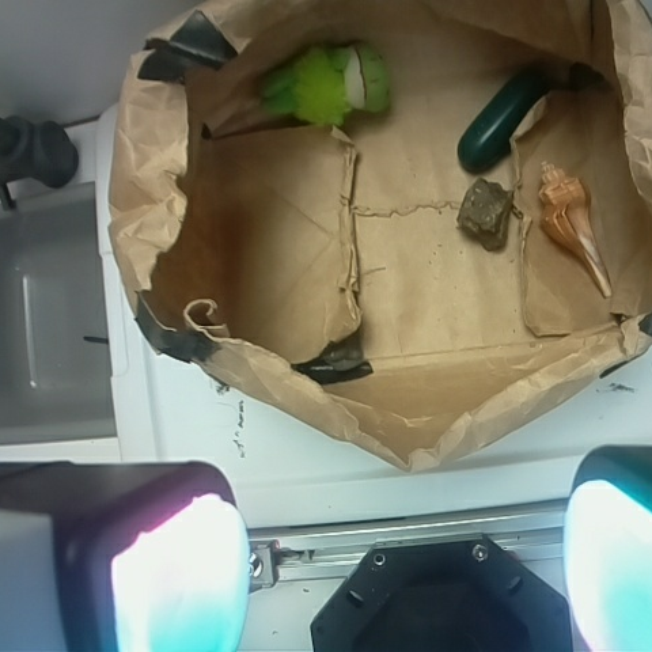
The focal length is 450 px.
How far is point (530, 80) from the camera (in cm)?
26.1
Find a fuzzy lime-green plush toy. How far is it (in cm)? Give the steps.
Position in the image: (330, 82)
Edges: (262, 92), (387, 80)
Apparent size = √((387 − 262)² + (92 − 80)²) = 126 px
True size ≈ 7.2 cm
Depth = focal length × true size / apparent size = 450 × 7.2 / 126 = 25.7 cm
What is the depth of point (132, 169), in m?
0.180
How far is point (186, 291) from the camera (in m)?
0.198
